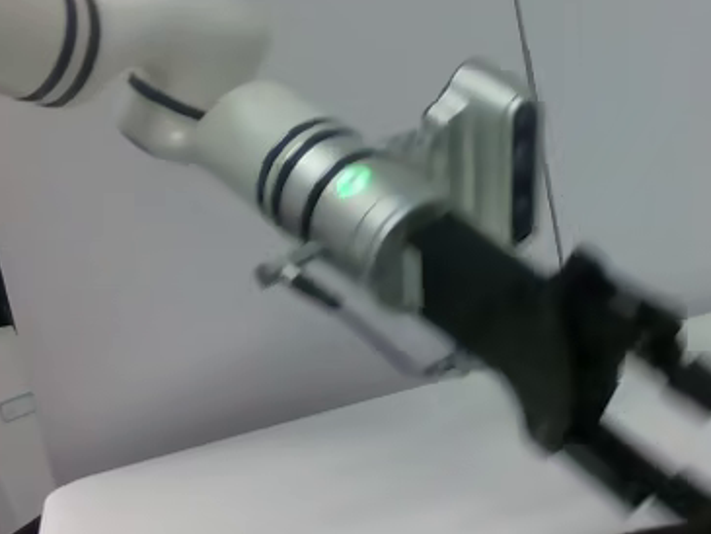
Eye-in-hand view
Operator: Is the spot at <240, 505> nearer to the point the photo was taken from than the spot at <639, 515>?
Robot: Nope
Operator: What depth would a depth sensor at the camera report for the spot at <359, 458>?
Robot: 762 mm
Operator: which one is more distant the spot at <291, 435> or the spot at <686, 421>
Robot: The spot at <291, 435>
Operator: How far is the spot at <710, 57> from me, looking through this camera?
Robot: 892 mm
Operator: the depth at the spot at <189, 295>?
Robot: 862 mm
Operator: Next, the distance between the spot at <240, 505> and the spot at <359, 458>.
Robot: 80 mm
